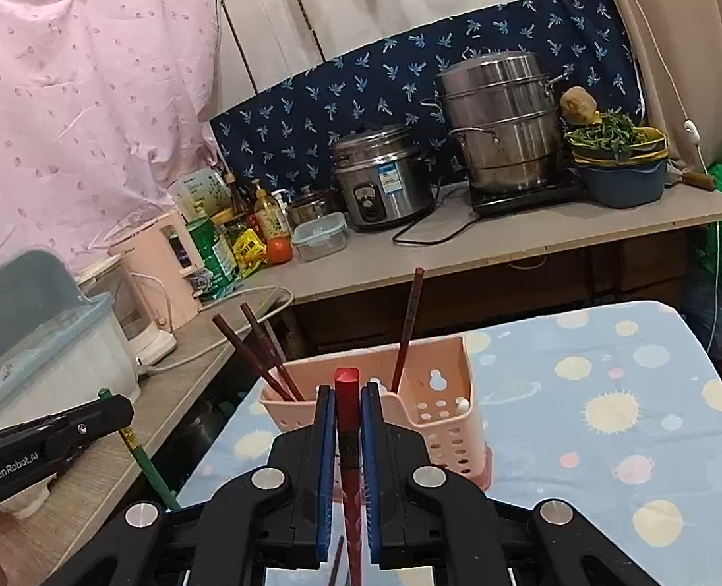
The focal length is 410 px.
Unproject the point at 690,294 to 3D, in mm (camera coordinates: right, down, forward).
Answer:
(862, 0, 811)

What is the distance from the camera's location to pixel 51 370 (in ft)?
1.473

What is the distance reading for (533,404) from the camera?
422mm

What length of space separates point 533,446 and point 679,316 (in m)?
0.302

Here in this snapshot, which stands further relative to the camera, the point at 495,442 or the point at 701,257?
the point at 701,257

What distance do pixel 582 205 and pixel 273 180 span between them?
3.445ft

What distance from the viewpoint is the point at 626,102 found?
89.7cm

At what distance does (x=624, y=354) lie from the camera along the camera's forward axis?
427mm

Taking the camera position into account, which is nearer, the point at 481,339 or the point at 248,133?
the point at 481,339

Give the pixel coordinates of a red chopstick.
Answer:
(351, 515)

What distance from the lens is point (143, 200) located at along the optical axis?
1026 millimetres

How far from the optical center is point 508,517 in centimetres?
7.0

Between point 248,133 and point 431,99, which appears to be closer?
point 431,99

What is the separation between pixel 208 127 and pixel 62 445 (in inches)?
57.20

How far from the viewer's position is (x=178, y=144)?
1196 millimetres

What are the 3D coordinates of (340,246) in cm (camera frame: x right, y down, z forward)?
(-5.3, -12.0, 106.5)

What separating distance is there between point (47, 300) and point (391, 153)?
876mm

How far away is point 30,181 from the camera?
66.5 centimetres
